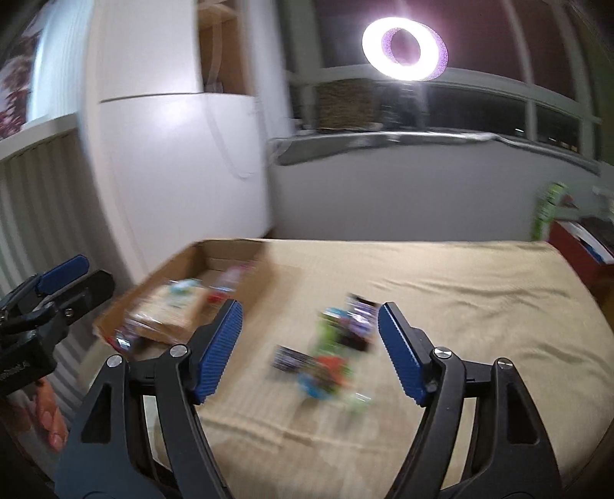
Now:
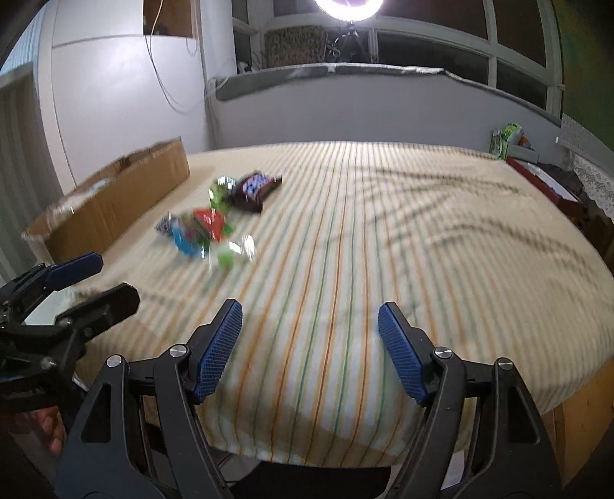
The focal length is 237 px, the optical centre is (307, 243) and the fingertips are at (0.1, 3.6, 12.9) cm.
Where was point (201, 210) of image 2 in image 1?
[326, 359]
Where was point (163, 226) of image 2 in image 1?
[284, 365]
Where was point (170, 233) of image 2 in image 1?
[291, 372]
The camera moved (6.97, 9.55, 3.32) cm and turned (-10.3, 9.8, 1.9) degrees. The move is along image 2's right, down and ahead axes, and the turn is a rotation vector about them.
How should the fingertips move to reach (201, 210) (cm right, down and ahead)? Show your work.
Same point in image 1: (326, 359)
Lens distortion: too large to triangulate
Depth ~ 18.2 cm
Right of the camera ~ -8.8 cm
Down from the camera ~ -2.7 cm
Offset = (right, down, depth) - fingertips = (-8.8, -2.7, 18.2) - (0.1, 3.6, 12.9) = (-8.9, -6.3, 5.3) cm
If I closed now, would that point be between the fingertips? no
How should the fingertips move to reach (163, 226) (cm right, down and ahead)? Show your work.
Same point in image 1: (284, 365)
Lens distortion: too large to triangulate
Depth ~ 19.3 cm
Right of the camera ~ -13.6 cm
Down from the camera ~ -1.6 cm
Offset = (right, down, depth) - fingertips = (-13.6, -1.6, 19.3) - (0.1, 3.6, 12.9) = (-13.7, -5.2, 6.4) cm
If I closed now, would that point be between the fingertips? no
